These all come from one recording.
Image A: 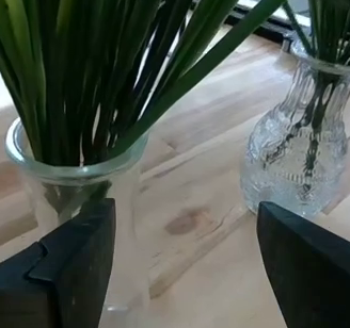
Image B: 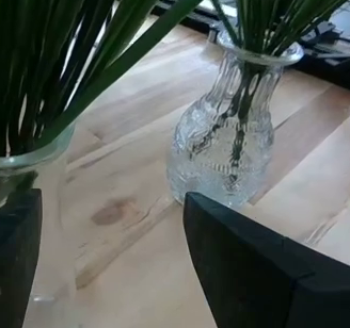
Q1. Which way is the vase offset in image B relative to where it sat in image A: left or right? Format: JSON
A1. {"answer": "left"}

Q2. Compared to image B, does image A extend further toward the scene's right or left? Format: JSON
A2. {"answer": "left"}

